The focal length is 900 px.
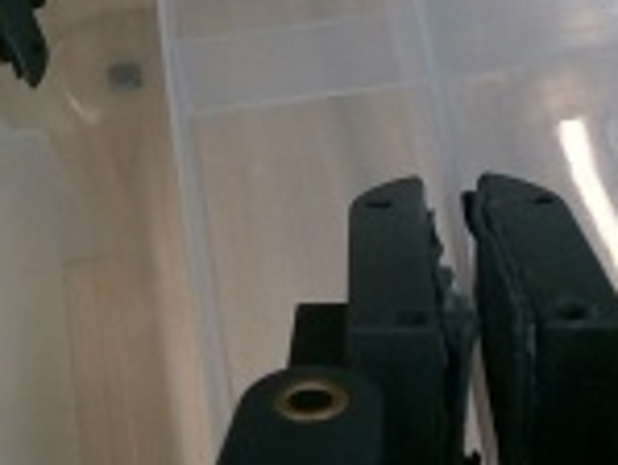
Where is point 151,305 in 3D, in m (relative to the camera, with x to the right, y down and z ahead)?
(-0.050, 0.023, 0.298)

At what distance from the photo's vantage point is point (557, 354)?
0.251ft

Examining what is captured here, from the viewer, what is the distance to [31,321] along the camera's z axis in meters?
0.30

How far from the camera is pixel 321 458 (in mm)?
65

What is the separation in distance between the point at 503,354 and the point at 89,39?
278mm

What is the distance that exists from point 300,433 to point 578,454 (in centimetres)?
2.7

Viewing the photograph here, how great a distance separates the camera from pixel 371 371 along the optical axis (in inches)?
3.13

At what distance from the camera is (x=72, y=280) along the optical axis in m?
0.30

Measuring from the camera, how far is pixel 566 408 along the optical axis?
0.08m

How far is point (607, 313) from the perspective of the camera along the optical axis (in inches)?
3.07

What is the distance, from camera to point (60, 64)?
0.33 meters

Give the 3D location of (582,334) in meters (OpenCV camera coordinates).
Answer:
(0.024, 0.009, 0.076)

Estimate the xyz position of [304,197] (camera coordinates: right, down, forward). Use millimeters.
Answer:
(-1, -12, 311)

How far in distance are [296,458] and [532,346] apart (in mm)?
25

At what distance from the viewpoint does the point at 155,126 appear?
31.9cm
